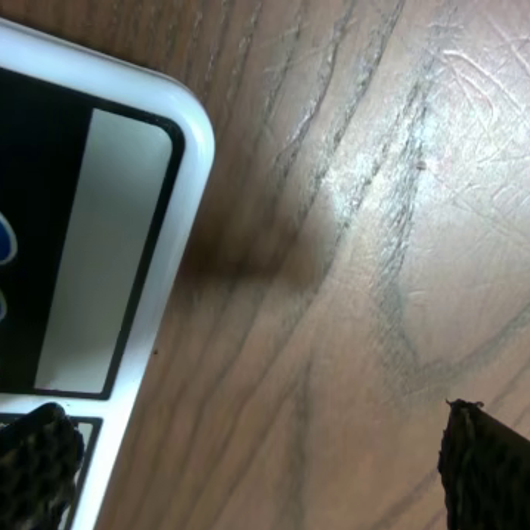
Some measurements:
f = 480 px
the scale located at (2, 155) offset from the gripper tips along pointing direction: 0.8cm
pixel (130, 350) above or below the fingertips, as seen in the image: above
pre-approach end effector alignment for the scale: left 4.3cm / up 5.4cm
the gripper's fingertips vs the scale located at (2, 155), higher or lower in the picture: lower
